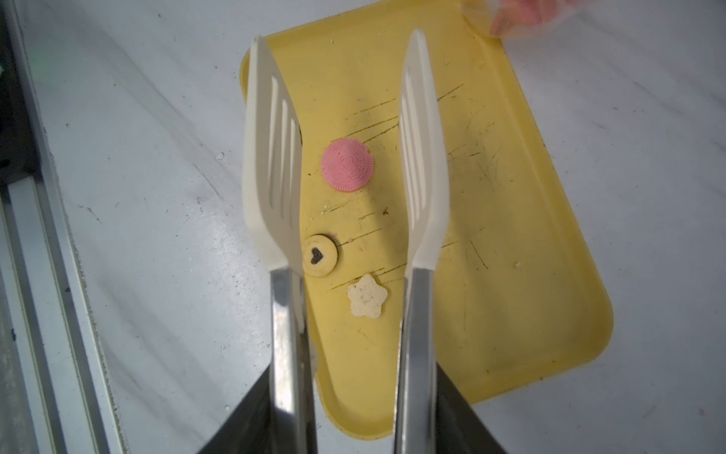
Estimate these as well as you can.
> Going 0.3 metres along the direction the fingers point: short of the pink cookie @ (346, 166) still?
no
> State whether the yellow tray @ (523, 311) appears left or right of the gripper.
My answer: right.
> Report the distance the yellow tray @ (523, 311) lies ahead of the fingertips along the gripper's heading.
3.4 inches forward.
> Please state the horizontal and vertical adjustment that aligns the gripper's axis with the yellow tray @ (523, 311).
It's 5.1 inches right and 2.1 inches down.
